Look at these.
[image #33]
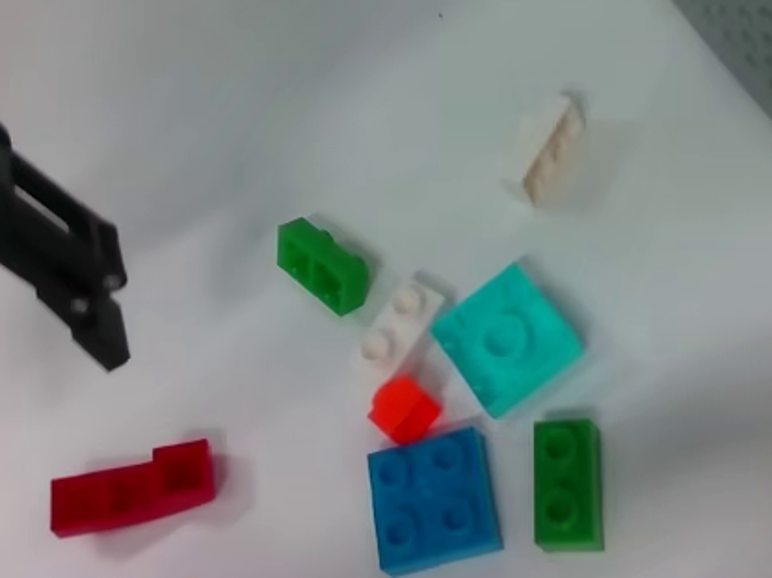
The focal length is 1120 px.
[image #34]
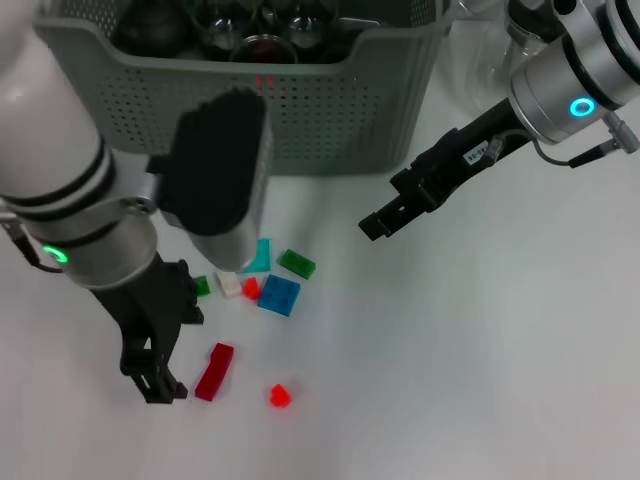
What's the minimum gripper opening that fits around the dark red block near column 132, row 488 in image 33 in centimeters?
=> Around 1.7 centimetres
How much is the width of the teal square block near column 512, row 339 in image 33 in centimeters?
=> Around 3.3 centimetres
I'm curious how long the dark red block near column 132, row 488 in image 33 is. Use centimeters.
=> Around 4.9 centimetres
